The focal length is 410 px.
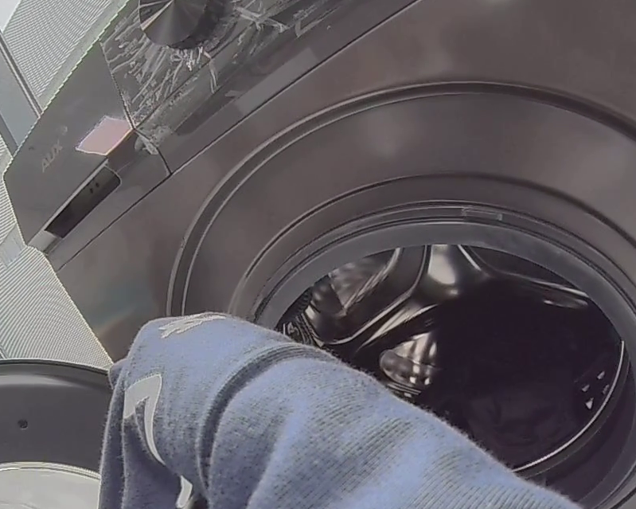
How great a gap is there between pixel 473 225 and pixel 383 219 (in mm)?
52

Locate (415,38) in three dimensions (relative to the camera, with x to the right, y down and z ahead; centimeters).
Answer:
(5.2, -10.9, 19.8)

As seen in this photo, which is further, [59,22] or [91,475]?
[59,22]

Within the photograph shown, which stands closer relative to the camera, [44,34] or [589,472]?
[589,472]

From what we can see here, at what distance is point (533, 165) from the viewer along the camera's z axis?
0.212 meters

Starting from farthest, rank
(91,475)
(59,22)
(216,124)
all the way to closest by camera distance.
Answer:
(59,22), (91,475), (216,124)

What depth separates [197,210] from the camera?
11.21 inches

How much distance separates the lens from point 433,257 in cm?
53.4

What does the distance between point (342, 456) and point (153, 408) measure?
0.152 ft

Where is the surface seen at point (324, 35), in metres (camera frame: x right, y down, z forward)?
(0.006, -0.116, 0.207)

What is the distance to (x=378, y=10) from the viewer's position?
0.642 feet

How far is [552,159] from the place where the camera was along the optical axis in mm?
207

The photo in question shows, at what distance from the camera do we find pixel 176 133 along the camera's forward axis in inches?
10.09

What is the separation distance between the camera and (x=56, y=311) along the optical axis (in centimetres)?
161.3

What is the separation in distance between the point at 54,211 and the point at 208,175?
0.546 ft

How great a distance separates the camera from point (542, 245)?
222mm

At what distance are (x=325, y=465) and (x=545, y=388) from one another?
420mm

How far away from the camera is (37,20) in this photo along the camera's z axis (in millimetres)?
1122

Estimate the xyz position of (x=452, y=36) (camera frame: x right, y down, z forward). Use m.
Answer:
(0.070, -0.108, 0.193)

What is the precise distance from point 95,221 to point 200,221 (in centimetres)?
10.8

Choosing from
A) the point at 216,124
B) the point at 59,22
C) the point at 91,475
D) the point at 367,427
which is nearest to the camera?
the point at 367,427

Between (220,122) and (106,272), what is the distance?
0.190 metres

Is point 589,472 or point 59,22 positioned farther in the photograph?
point 59,22
